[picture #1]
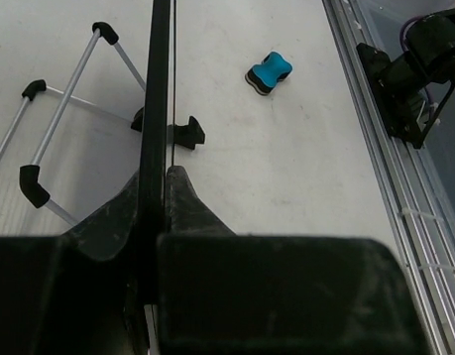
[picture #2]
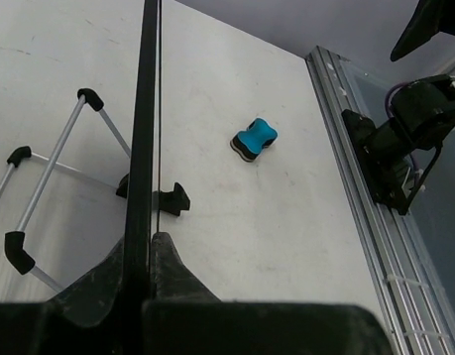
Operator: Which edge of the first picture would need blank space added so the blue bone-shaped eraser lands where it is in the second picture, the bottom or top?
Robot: Top.
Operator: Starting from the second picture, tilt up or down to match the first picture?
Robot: Down.
